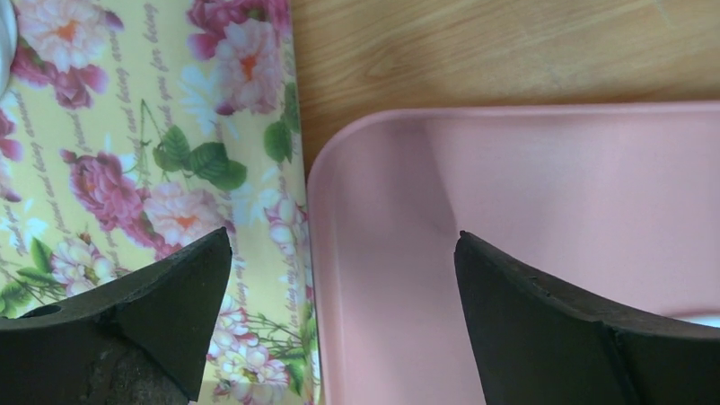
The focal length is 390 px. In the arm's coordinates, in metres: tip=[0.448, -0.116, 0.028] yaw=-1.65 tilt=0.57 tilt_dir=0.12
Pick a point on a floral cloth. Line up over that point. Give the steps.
Floral cloth: at (131, 153)
Going straight down, the gripper lands at: (346, 227)
Offset right in the picture ≈ -0.087 m
Offset up in the picture ≈ 0.028 m
Picture right, in the arm's axes = (cos(yaw), sin(yaw)) = (cos(-1.65), sin(-1.65)) = (-0.079, -0.997)
Picture up, in the arm's axes = (-sin(yaw), cos(yaw)) = (0.997, -0.079)
Move = offset right × picture right + offset up × picture up = -0.087 × (-0.079, -0.997) + 0.028 × (0.997, -0.079) = (0.035, 0.085) m
Goal = tip + move = (0.448, -0.116) + (0.035, 0.085) = (0.483, -0.031) m
Distance to move = √(0.035² + 0.085²) = 0.092 m
Lined up to begin with (within 0.02 m)? 0.092 ≥ 0.02, so no
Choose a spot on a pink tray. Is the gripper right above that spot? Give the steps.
Pink tray: at (581, 185)
Going straight down, the gripper lands at: (346, 227)
Offset right in the picture ≈ 0.089 m
Offset up in the picture ≈ 0.022 m
Picture right, in the arm's axes = (cos(yaw), sin(yaw)) = (cos(-1.65), sin(-1.65)) = (-0.079, -0.997)
Picture up, in the arm's axes = (-sin(yaw), cos(yaw)) = (0.997, -0.079)
Move = offset right × picture right + offset up × picture up = 0.089 × (-0.079, -0.997) + 0.022 × (0.997, -0.079) = (0.015, -0.090) m
Goal = tip + move = (0.448, -0.116) + (0.015, -0.090) = (0.463, -0.206) m
Distance to move = √(0.015² + (-0.090)²) = 0.091 m
Lined up (within 0.02 m)? 0.091 ≥ 0.02, so no
